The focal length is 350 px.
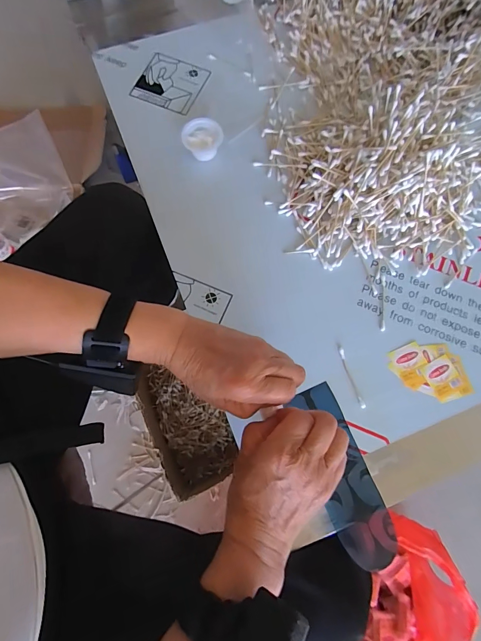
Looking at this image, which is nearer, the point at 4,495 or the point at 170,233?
the point at 4,495

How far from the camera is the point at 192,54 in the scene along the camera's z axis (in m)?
0.521

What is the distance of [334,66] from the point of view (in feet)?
1.685

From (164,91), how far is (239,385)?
462 millimetres

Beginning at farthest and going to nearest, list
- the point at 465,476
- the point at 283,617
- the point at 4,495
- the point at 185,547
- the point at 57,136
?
the point at 57,136 > the point at 465,476 > the point at 185,547 > the point at 4,495 > the point at 283,617

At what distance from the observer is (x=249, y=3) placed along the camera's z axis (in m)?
0.533

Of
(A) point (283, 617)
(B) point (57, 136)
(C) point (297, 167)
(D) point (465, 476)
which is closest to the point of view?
(A) point (283, 617)

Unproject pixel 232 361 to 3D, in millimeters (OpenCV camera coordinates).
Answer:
(-7, 34, 287)

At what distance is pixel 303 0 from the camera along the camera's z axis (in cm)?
52.0

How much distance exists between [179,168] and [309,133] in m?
0.187

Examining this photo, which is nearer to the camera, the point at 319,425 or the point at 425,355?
the point at 319,425

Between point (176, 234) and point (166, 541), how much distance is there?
350 mm

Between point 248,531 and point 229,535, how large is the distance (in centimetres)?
1.6

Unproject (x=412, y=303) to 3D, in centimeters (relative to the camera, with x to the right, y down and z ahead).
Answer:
(21.6, -2.1, 43.5)

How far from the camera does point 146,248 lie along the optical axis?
45.8 cm

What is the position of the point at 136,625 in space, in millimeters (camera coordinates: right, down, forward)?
(-87, 253, 288)

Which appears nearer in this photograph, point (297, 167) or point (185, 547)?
point (185, 547)

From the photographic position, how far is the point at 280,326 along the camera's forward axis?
425mm

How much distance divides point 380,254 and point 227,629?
1.320 ft

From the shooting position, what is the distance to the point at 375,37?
51.1 centimetres

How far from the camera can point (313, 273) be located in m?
0.442

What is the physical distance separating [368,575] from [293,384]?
23.4 centimetres

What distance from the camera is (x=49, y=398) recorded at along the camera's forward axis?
1.268ft
